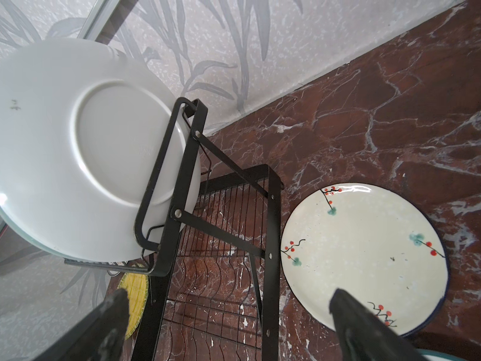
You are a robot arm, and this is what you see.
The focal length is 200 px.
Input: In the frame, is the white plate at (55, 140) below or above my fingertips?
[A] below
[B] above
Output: B
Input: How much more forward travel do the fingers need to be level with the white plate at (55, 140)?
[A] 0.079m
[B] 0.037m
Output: A
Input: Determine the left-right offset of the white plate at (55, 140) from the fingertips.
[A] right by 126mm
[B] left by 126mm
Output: B
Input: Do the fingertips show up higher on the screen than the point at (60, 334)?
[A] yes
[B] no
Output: A
